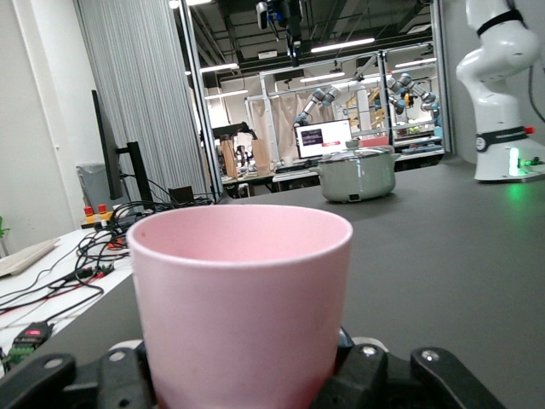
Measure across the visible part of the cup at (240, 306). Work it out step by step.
Actual span ≈ 5.7 cm
Opposite edges: (139, 306), (342, 306)
Apparent span = 342 - 139 = 203 px
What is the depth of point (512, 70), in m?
0.869
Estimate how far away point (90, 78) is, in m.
2.662
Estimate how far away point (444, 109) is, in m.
1.597
